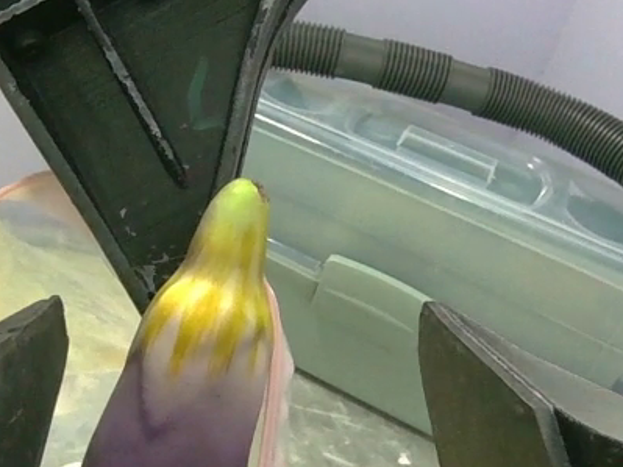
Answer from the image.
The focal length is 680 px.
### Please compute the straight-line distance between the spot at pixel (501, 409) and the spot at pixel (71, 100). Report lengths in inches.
around 4 in

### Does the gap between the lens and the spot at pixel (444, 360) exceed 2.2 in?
yes

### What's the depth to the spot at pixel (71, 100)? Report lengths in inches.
around 6 in

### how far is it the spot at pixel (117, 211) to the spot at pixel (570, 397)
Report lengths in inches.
around 4 in

